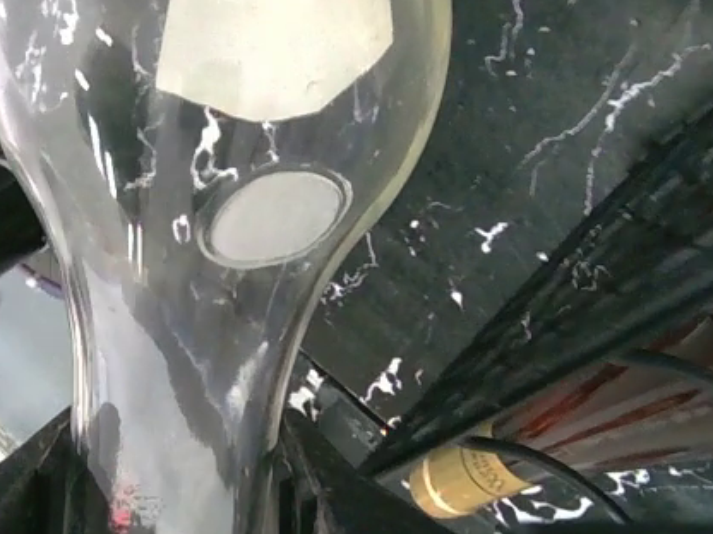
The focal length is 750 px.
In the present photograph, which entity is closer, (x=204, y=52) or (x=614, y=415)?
(x=204, y=52)

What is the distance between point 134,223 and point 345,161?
1.24 inches

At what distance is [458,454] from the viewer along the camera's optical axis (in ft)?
0.930

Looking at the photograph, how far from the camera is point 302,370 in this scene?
1.320ft

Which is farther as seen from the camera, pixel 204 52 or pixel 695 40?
pixel 695 40

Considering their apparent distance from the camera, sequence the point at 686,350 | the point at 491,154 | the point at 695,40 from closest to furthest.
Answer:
the point at 686,350, the point at 695,40, the point at 491,154

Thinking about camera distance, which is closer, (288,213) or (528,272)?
(288,213)

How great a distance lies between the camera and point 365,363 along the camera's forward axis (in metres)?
0.363

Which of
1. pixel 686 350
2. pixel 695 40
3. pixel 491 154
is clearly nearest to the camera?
pixel 686 350

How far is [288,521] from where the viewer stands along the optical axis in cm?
9.5

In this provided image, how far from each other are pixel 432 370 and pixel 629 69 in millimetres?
154

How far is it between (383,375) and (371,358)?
10 millimetres

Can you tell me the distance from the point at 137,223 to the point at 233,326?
2.1 centimetres

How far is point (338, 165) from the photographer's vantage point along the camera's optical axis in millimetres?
108

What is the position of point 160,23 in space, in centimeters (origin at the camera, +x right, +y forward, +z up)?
(-2.6, 9.8, 3.2)

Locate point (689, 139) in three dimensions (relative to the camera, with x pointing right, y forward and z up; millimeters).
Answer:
(90, 228, 34)

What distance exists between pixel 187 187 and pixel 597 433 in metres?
0.172

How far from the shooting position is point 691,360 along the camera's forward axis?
0.642ft

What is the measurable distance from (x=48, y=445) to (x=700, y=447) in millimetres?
181

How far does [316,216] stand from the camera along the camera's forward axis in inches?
4.31

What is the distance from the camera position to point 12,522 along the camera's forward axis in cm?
7.7

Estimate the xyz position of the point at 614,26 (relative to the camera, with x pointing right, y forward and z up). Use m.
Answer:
(0.069, 0.228, 0.066)

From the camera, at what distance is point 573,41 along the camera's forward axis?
23.6cm
